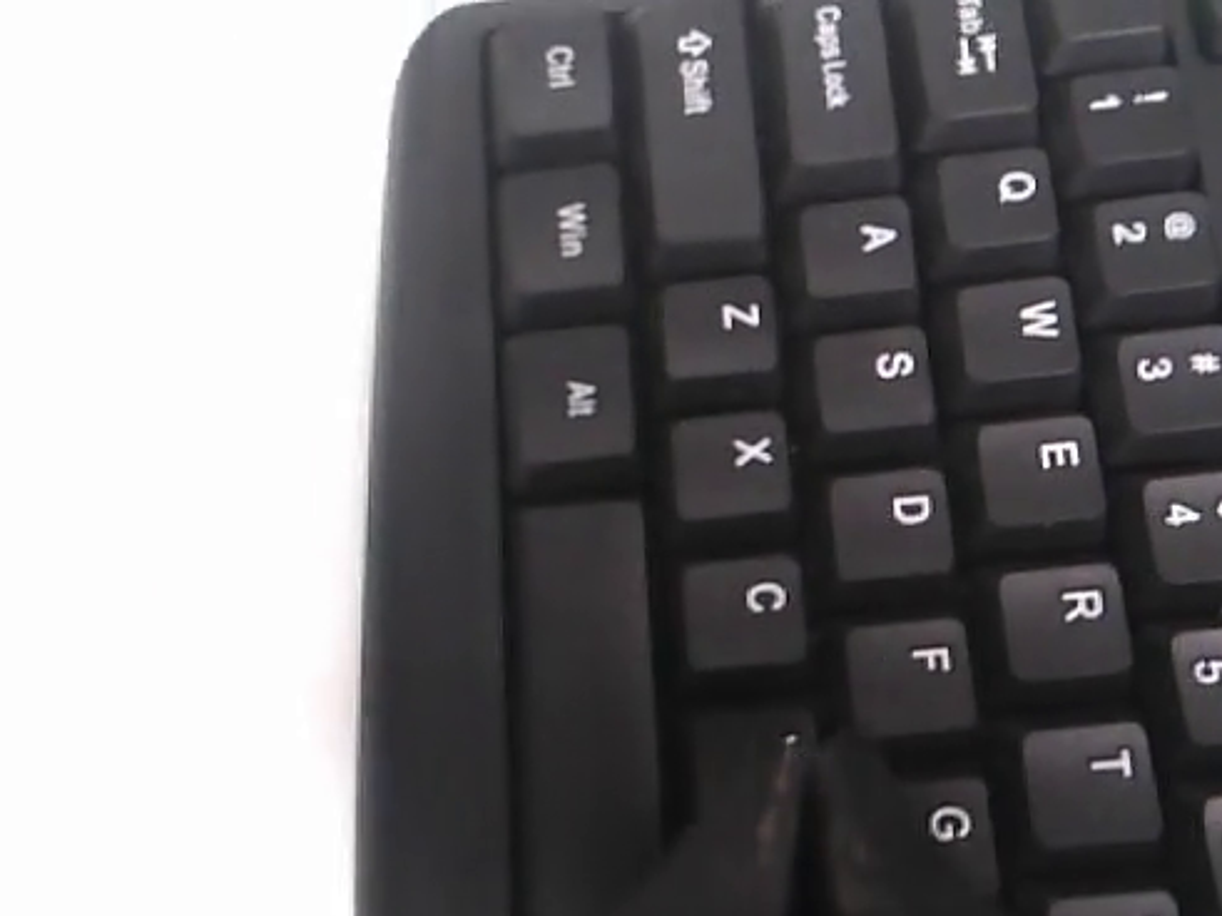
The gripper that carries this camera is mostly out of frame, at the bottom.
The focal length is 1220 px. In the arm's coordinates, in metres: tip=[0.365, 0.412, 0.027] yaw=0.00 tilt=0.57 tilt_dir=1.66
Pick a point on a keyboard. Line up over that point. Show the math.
Keyboard: at (894, 374)
Spot straight below the gripper: (810, 880)
Offset right in the image ≈ 0.010 m
Offset up in the image ≈ 0.062 m
Image right, in the arm's axes = (cos(yaw), sin(yaw)) = (cos(0.00), sin(0.00)) = (1.000, 0.000)
Image up, in the arm's axes = (-sin(yaw), cos(yaw)) = (0.000, 1.000)
Move = offset right × image right + offset up × image up = 0.010 × (1.000, 0.000) + 0.062 × (0.000, 1.000) = (0.010, 0.062) m
Goal = tip + move = (0.365, 0.412) + (0.010, 0.062) = (0.375, 0.474) m
Distance to move = √(0.010² + 0.062²) = 0.063 m
Lined up before the move (within 0.02 m)? 0.063 ≥ 0.02, so no
